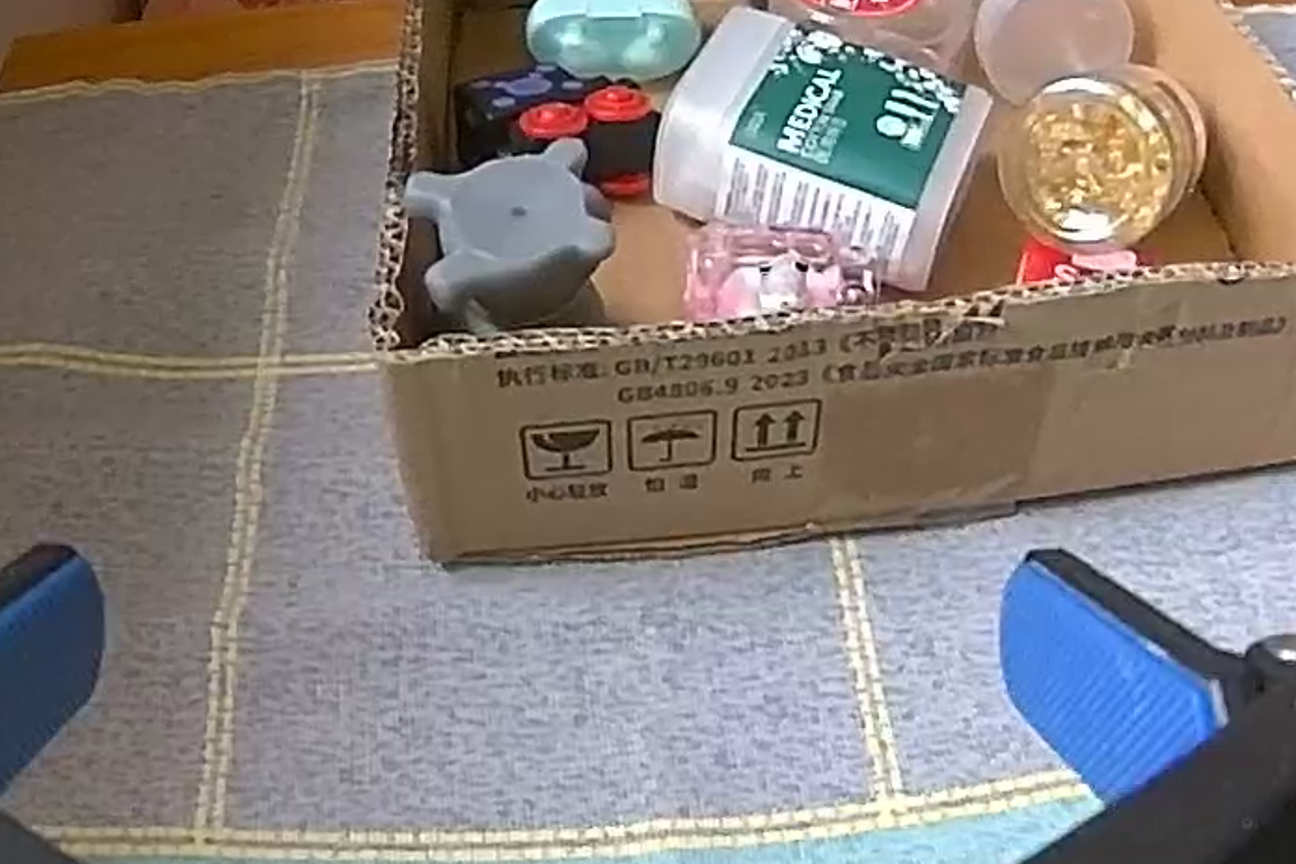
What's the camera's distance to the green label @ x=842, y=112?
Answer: The green label @ x=842, y=112 lies at roughly 38.0 cm from the camera.
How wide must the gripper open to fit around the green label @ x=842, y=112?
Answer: The real width of the green label @ x=842, y=112 is roughly 5.4 cm.
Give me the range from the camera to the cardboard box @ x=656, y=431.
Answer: The cardboard box @ x=656, y=431 sits 31.3 cm from the camera.
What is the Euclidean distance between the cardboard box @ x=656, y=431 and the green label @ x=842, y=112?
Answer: Going straight from the cardboard box @ x=656, y=431 to the green label @ x=842, y=112 covers 11.7 cm.
